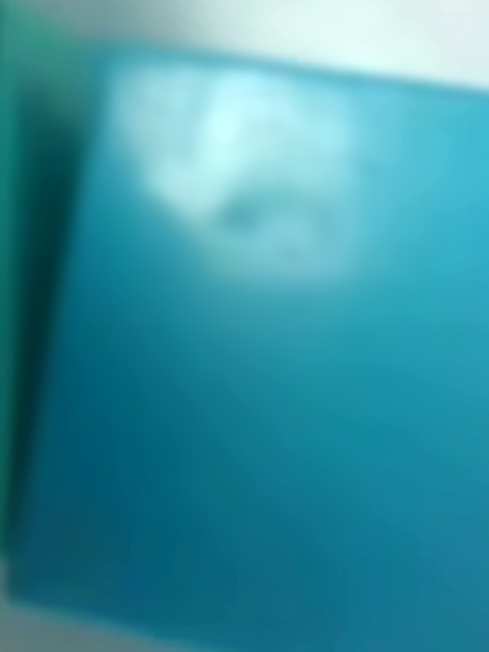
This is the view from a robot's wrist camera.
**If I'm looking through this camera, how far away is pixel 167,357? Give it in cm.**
9.9cm

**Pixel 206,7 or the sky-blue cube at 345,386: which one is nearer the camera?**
The sky-blue cube at 345,386

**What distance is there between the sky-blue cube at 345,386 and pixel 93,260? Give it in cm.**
2.0cm

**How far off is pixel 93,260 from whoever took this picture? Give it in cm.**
10.0cm

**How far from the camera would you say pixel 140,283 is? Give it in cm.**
9.9cm

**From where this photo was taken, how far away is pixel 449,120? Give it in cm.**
9.6cm

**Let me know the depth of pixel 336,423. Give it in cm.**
9.7cm

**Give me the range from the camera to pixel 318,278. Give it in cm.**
9.7cm

